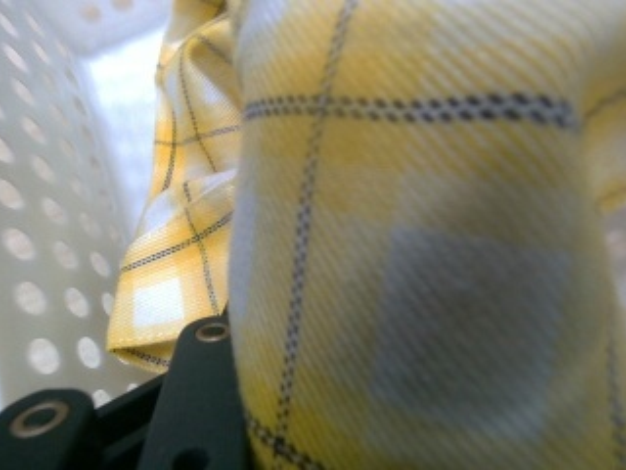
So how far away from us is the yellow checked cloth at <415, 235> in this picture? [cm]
~5.2 cm
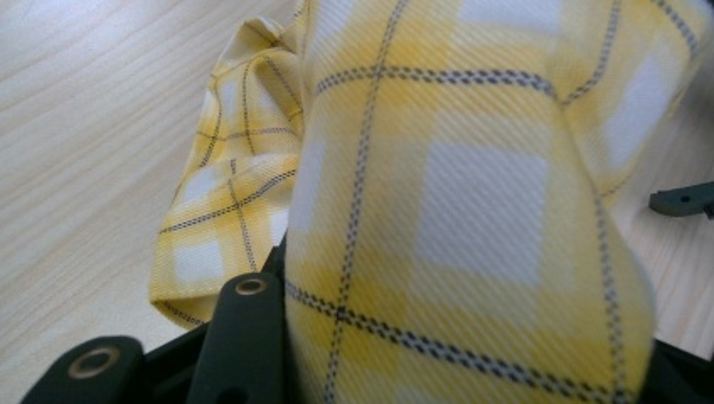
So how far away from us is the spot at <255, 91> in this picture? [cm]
~13.7 cm
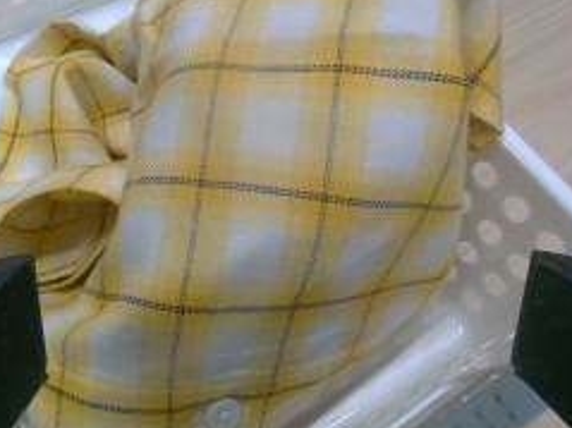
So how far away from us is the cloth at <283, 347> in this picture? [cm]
~13.7 cm
